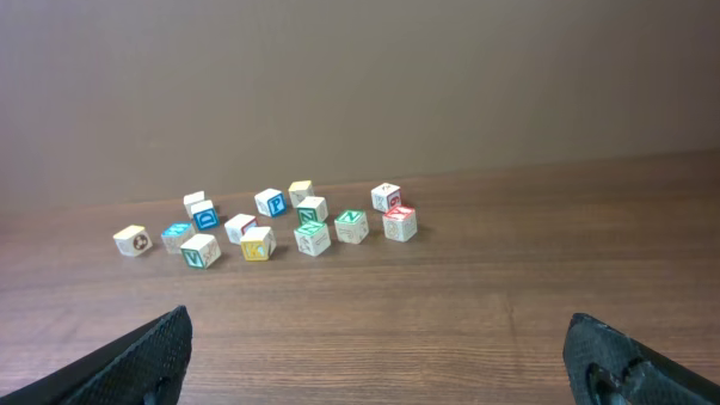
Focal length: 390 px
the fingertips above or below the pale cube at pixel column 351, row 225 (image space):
Below.
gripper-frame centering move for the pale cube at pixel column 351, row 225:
3.4 centimetres left and 16.2 centimetres down.
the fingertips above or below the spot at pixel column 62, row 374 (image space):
Above.
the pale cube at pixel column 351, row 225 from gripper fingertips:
37.4 centimetres.
